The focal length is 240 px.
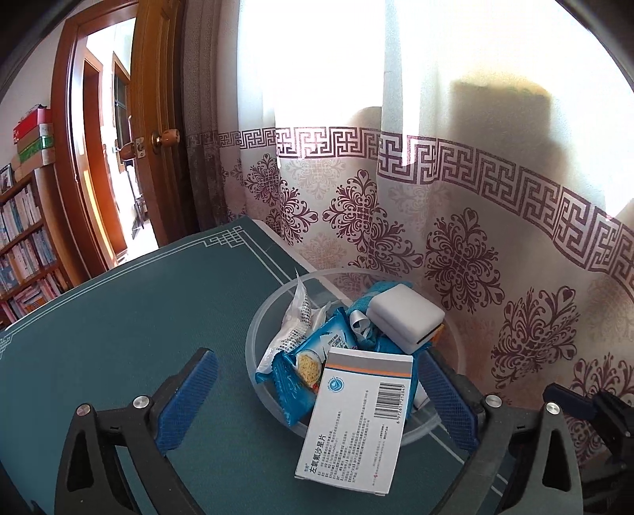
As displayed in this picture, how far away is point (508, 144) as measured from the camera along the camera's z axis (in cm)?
15.4

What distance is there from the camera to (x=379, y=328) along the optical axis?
8.84 inches

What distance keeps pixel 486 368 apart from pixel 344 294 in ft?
0.684

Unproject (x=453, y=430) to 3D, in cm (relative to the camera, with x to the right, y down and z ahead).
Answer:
(4.9, 5.5, 6.6)

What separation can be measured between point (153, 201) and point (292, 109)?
47.4 cm

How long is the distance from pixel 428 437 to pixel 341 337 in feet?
0.440

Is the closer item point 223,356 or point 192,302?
point 223,356

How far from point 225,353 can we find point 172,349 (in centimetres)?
7.2

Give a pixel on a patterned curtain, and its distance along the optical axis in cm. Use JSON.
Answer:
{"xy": [456, 238], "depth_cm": 26.5}

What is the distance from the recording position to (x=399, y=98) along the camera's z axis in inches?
6.60

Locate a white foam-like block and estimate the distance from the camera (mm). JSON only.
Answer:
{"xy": [403, 317], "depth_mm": 199}

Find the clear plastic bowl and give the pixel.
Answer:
(253, 344)

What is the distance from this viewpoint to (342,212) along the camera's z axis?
40.1 centimetres

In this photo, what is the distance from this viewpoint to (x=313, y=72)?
0.263 m

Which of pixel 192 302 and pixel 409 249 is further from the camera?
pixel 192 302

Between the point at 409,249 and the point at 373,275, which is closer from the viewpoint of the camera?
the point at 409,249

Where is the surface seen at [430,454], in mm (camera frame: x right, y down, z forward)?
(103, 162, 166)

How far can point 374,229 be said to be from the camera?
11.16 inches

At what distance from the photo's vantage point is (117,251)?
184.2cm

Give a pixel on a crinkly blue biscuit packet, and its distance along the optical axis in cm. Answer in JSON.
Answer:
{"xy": [309, 364], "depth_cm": 18.0}

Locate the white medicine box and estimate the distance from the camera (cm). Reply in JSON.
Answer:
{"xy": [355, 419], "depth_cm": 13.9}

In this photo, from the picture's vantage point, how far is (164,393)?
6.8 centimetres
